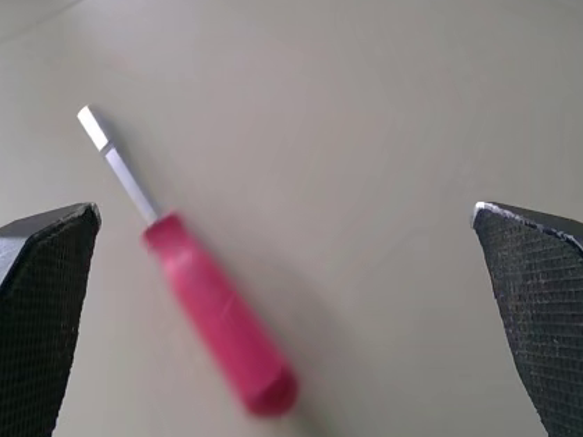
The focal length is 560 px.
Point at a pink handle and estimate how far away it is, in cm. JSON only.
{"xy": [253, 363], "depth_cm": 17.2}
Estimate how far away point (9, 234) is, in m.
0.079
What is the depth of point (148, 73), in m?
0.289
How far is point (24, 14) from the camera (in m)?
0.348
